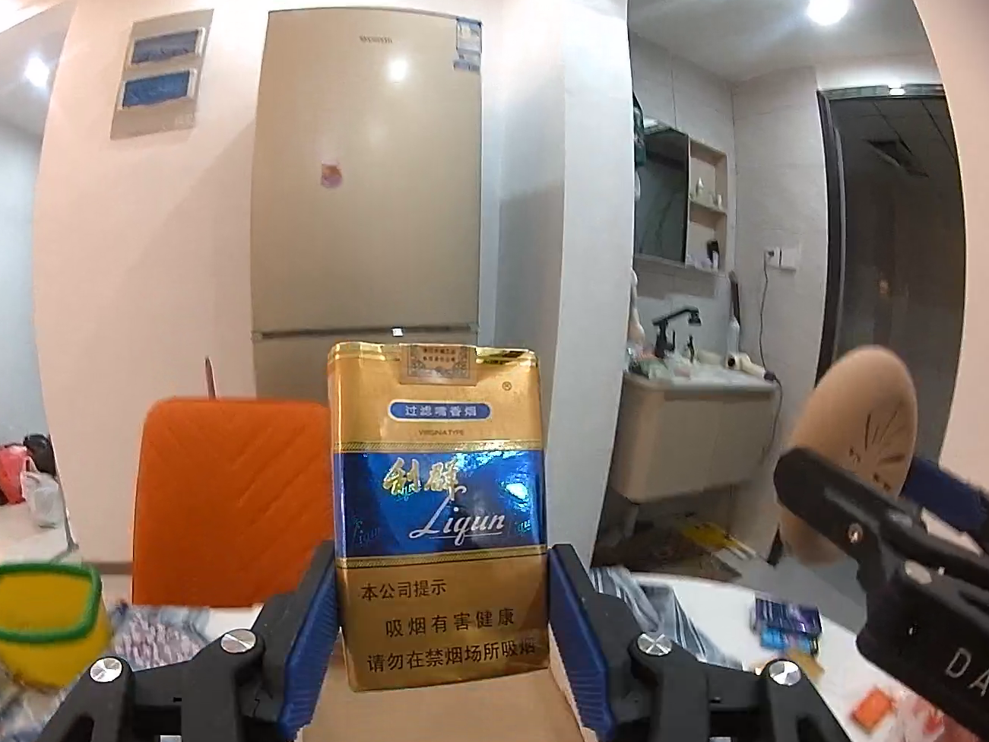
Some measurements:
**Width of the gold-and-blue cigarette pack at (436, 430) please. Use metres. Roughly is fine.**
0.05 m.

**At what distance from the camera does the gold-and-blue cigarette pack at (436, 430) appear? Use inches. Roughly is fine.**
4 in.

